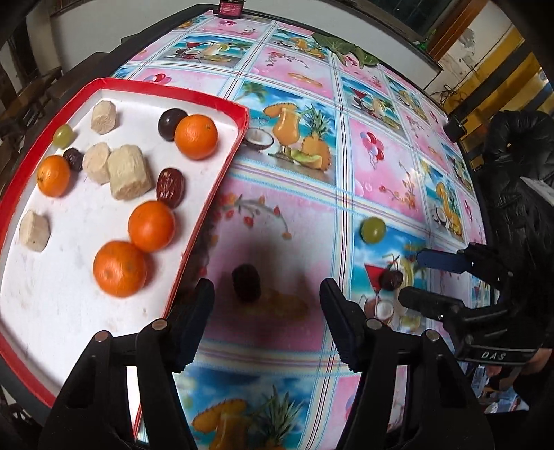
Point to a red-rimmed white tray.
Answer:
[221, 166]

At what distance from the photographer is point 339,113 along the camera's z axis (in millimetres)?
248

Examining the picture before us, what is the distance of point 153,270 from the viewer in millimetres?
132

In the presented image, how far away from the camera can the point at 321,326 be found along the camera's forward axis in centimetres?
15.2

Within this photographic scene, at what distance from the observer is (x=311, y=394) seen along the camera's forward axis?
0.129 metres

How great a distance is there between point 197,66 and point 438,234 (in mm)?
409

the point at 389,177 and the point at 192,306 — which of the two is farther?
the point at 389,177

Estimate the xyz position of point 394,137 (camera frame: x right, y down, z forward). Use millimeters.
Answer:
(202, -141, 270)

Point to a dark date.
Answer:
[247, 282]

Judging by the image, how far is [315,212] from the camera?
18.5cm

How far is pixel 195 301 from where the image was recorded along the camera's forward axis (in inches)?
3.57

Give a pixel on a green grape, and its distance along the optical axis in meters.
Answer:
[373, 229], 0.175 meters

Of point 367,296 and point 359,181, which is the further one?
point 359,181

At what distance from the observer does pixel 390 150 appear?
0.253m

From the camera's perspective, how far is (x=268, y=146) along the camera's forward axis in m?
0.196

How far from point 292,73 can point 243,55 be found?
8.3cm

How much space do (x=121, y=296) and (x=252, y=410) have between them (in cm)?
12.3

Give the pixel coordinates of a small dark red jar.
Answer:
[230,7]

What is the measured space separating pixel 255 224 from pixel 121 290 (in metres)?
0.109

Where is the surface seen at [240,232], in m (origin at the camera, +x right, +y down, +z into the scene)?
(-0.020, 0.004, 0.162)

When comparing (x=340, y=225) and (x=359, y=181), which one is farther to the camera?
(x=359, y=181)
